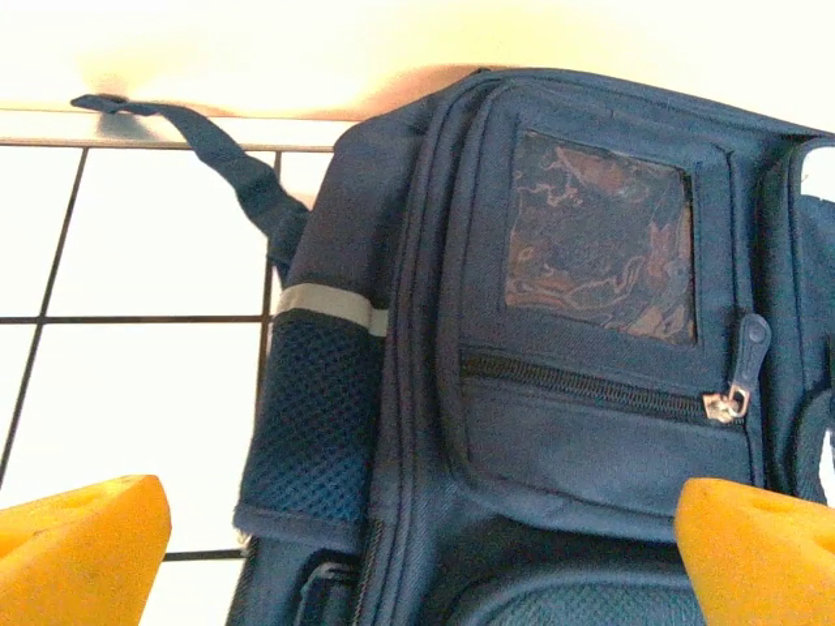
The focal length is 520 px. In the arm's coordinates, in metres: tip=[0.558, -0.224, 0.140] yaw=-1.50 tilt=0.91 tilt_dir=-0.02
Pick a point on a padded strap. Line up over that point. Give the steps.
Padded strap: at (268, 205)
Where the gripper would land: (394, 526)
Error right in the picture ≈ -0.063 m
Error up in the picture ≈ 0.154 m
Picture right, in the arm's axes = (cos(yaw), sin(yaw)) = (cos(-1.50), sin(-1.50)) = (0.071, -0.997)
Picture up, in the arm's axes = (-sin(yaw), cos(yaw)) = (0.997, 0.071)
Move = error right × picture right + error up × picture up = -0.063 × (0.071, -0.997) + 0.154 × (0.997, 0.071) = (0.149, 0.074) m
Goal = tip + move = (0.558, -0.224) + (0.149, 0.074) = (0.707, -0.150) m
Length of the move = √(0.149² + 0.074²) = 0.166 m
Lined up already (within 0.02 m)? 0.166 ≥ 0.02, so no
